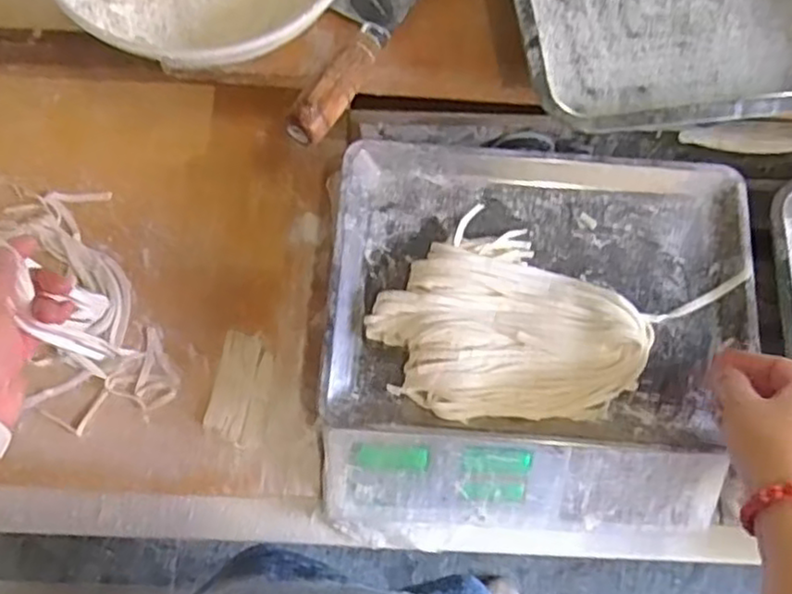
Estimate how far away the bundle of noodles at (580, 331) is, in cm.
54.6
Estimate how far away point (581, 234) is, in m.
0.543
